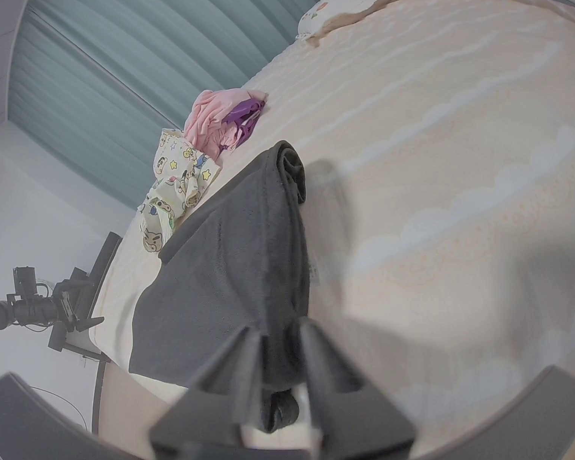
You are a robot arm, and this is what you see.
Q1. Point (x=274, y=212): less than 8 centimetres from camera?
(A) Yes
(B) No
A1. B

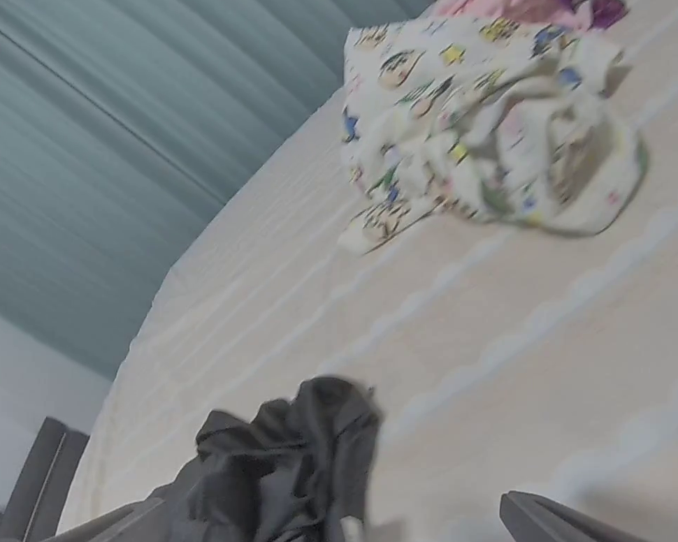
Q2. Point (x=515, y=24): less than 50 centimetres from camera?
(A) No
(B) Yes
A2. B

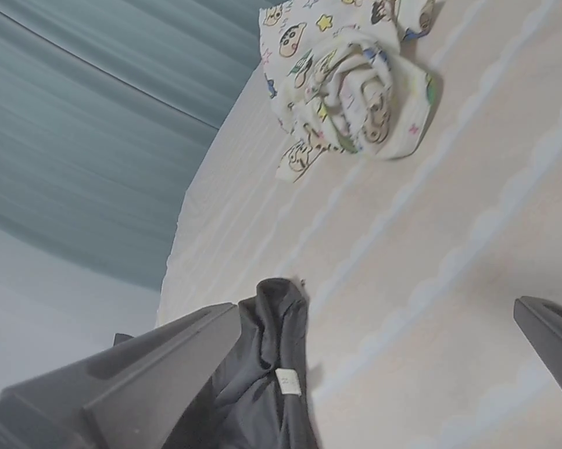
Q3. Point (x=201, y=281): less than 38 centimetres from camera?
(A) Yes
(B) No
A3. B

